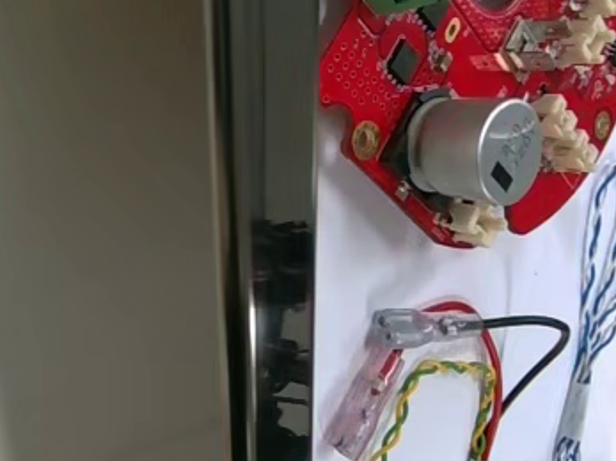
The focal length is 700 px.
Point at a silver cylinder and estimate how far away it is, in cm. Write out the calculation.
Position in the image: (490, 151)
Opposite edges: (408, 148), (541, 153)
Size in pixels = √((541 - 408)² + (153 - 148)²) = 133 px
Physical size ≈ 3.0 cm
Distance from the camera = focal length × physical size / size in pixels = 700 × 3.0 / 133 = 15.8 cm
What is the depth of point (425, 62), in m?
0.158
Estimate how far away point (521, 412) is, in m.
0.253
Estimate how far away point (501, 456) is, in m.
0.255
